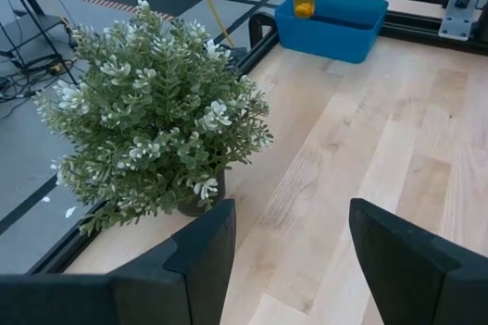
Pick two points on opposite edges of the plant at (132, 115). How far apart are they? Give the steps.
True size ≈ 16.7 cm
Edges: (60, 135), (253, 83)
Size in the image = √((253 − 60)² + (135 − 83)²) = 200 px
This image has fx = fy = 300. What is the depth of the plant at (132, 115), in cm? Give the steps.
Depth = focal length × true size ÷ size in the image = 300 × 16.7 ÷ 200 = 25.1 cm
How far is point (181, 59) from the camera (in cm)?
21.3
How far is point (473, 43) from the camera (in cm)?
52.7
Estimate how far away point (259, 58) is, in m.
0.561
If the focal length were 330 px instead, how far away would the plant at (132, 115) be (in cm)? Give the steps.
Depth = focal length × true size ÷ size in the image = 330 × 16.7 ÷ 200 = 27.6 cm
